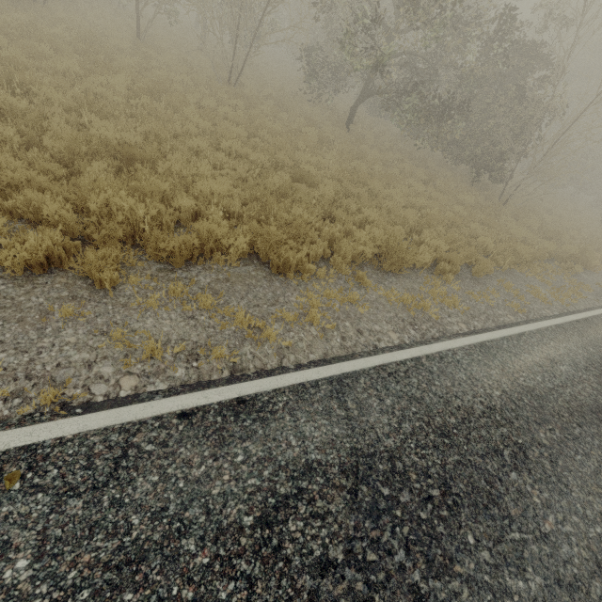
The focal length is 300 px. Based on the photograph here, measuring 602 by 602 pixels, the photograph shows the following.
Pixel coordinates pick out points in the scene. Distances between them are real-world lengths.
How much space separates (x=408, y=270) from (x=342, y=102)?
75.2ft

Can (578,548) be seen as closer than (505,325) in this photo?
Yes

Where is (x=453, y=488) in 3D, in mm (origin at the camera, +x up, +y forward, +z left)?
(-2048, 3285, -1668)

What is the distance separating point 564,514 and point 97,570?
15.4 ft

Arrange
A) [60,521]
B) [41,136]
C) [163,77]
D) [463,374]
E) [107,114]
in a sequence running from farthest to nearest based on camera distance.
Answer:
[163,77]
[107,114]
[41,136]
[463,374]
[60,521]

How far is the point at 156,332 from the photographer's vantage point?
12.3 ft

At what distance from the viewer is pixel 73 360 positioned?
3164 mm

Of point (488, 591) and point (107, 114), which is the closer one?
point (488, 591)

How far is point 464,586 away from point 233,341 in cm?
334

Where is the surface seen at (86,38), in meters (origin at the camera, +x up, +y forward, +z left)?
(9.75, 11.16, 7.97)

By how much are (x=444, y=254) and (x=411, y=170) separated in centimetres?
881

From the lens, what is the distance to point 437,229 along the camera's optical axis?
355 inches

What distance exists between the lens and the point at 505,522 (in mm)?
3184

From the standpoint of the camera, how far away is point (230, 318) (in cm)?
430

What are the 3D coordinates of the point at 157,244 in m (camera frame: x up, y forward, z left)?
(0.85, 4.48, 2.14)

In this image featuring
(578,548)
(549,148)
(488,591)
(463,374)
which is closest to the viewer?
(488,591)

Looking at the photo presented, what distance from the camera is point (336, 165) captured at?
10766 mm

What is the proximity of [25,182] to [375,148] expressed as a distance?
48.7ft

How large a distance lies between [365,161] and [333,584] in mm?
13430

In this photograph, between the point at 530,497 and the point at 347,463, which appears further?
the point at 530,497

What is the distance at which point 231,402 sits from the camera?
10.6 ft

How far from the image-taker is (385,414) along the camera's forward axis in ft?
12.3

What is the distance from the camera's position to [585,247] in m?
13.6
